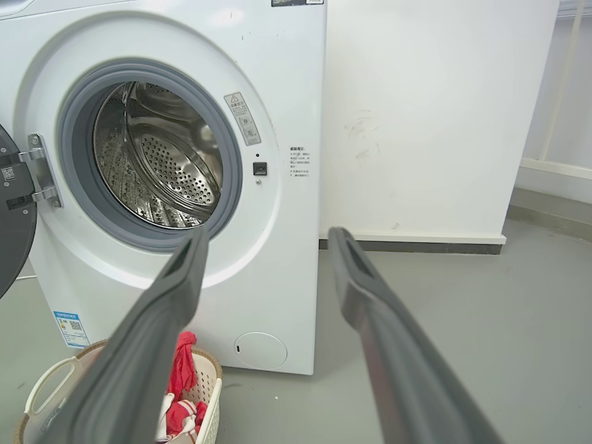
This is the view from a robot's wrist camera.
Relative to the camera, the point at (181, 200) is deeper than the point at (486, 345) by 126 mm.
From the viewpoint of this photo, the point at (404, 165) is 1066 mm away.
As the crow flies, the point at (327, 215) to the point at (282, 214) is 666 mm.
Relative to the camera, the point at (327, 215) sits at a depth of 1155 mm.
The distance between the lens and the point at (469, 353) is 769 mm.
